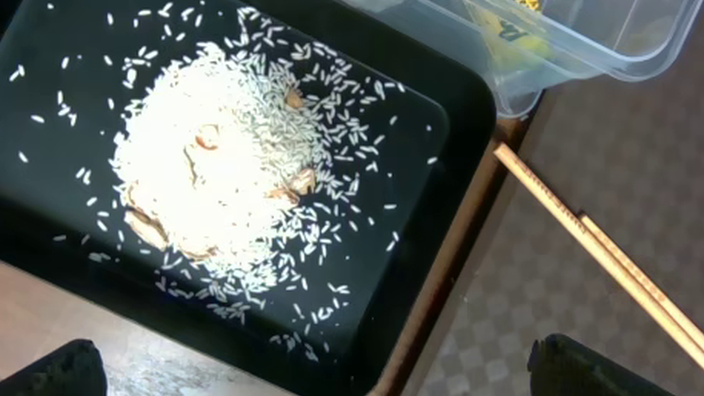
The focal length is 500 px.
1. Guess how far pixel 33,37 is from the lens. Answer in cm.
approximately 25.9 cm
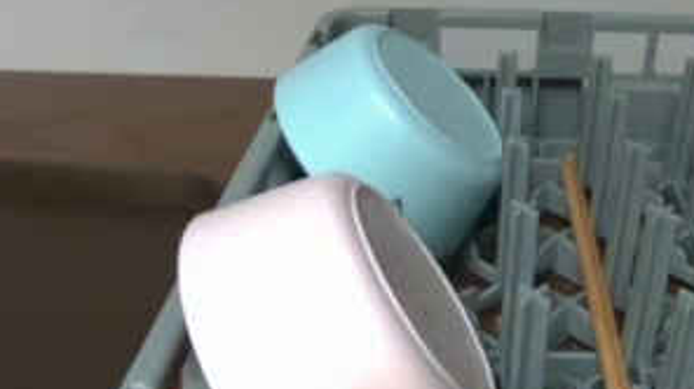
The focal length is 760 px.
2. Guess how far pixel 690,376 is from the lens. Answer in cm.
approximately 24.6 cm
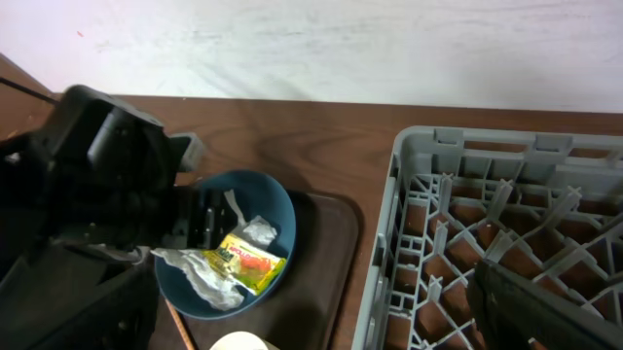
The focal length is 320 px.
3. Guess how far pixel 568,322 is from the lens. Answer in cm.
approximately 6.1 cm
